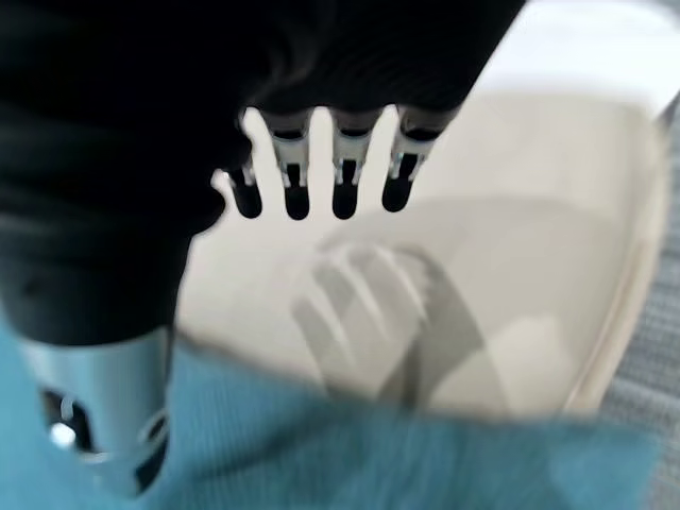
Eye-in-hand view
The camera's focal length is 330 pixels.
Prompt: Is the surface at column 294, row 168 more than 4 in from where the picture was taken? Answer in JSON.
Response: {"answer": true}

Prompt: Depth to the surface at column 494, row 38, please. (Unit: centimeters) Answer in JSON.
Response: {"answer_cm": 6.8}

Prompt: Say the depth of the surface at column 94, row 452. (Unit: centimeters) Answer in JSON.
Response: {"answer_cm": 7.3}

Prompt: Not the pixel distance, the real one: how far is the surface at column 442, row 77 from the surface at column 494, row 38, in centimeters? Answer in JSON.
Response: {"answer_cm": 1.1}

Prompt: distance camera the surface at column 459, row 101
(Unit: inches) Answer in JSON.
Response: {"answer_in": 3.3}

